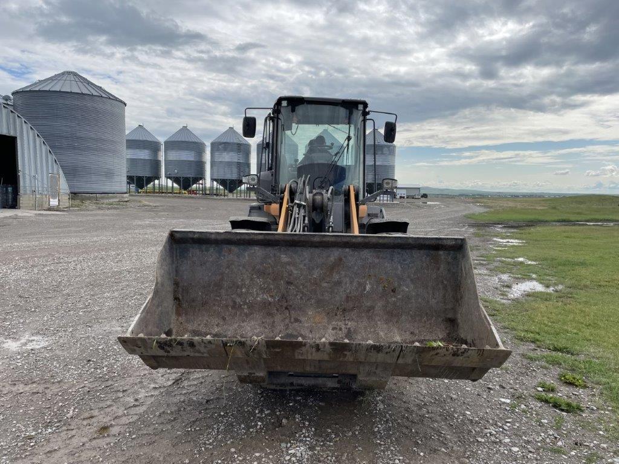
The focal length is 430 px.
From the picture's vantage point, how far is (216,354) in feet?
8.59

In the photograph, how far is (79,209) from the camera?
77.4 feet

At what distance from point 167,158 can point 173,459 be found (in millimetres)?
47329

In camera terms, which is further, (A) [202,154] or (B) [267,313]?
(A) [202,154]

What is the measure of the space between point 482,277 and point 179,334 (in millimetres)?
6466

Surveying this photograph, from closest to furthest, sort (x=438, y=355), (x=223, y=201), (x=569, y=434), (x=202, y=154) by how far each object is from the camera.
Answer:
(x=438, y=355) → (x=569, y=434) → (x=223, y=201) → (x=202, y=154)

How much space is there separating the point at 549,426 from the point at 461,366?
1124 millimetres

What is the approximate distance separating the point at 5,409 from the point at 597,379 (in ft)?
16.0

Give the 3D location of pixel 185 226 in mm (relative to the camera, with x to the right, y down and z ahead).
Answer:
(-4825, -201, 16766)

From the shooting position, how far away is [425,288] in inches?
136

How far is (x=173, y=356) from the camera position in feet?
8.72

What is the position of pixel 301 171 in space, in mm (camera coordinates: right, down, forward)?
(-100, -808, 5711)

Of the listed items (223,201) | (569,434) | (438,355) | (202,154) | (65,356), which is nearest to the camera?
(438,355)

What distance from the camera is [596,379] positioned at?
386cm

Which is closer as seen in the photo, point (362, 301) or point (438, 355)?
point (438, 355)

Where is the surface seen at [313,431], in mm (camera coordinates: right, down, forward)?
(27, 1355, 2914)

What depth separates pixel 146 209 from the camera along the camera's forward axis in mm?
26016

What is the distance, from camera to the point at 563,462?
106 inches

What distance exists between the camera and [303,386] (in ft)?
9.82

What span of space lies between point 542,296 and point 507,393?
3819 millimetres

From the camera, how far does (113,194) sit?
28812mm

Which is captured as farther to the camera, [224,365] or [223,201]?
[223,201]

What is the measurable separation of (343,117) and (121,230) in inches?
436
